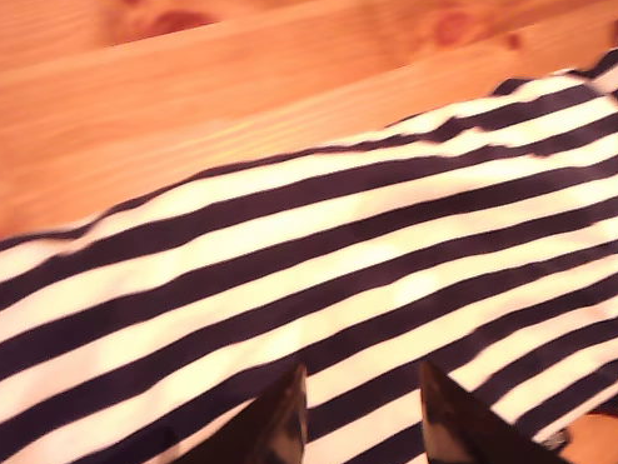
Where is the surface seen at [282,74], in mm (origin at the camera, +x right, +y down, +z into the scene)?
(-12, -75, 275)

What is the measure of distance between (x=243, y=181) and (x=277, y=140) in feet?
0.099

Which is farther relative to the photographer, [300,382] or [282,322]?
[282,322]

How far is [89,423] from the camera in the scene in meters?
0.197

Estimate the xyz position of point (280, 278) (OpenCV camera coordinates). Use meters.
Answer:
(-0.012, 0.019, 0.236)

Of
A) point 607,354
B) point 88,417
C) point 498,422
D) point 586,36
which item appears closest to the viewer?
point 498,422

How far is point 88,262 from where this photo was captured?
0.711 feet

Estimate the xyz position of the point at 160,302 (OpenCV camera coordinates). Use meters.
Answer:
(-0.056, 0.027, 0.219)

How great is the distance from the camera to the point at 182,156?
0.246m

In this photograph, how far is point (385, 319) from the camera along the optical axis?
0.240 m

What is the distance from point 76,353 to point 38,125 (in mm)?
91

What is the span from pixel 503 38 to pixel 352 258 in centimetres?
18.0

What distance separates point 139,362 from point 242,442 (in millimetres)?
126

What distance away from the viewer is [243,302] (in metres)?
0.228

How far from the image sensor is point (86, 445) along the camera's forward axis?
194 mm

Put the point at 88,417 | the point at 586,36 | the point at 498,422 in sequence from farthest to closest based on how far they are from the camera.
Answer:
1. the point at 586,36
2. the point at 88,417
3. the point at 498,422

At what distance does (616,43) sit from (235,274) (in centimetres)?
30.1

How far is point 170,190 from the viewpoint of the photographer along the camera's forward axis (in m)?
0.236

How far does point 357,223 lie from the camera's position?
0.253m

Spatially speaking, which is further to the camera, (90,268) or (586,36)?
(586,36)

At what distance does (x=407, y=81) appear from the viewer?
0.980 ft

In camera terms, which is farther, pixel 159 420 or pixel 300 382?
pixel 159 420

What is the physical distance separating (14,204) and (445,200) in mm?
181
